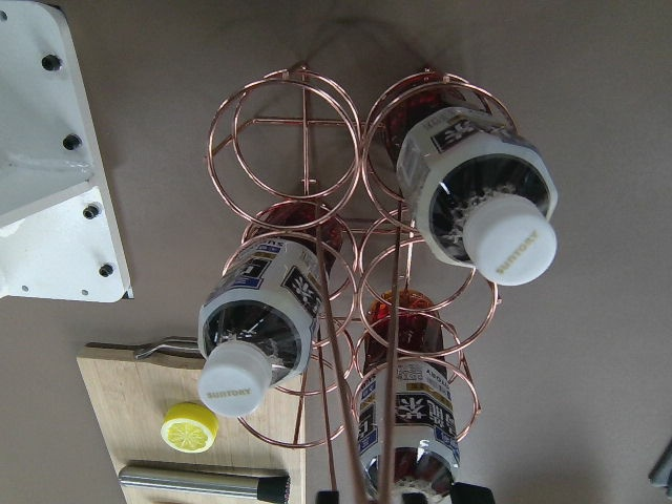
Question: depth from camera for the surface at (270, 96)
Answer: approximately 37.4 centimetres

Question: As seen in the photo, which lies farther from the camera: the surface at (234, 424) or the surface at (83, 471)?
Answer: the surface at (83, 471)

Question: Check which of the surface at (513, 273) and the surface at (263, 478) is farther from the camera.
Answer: the surface at (263, 478)

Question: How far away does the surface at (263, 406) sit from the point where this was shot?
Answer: approximately 53.4 centimetres

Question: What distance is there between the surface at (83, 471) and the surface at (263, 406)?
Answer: approximately 31.9 centimetres

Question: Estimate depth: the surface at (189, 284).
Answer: approximately 47.6 centimetres

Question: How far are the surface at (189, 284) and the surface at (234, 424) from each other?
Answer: approximately 18.3 centimetres

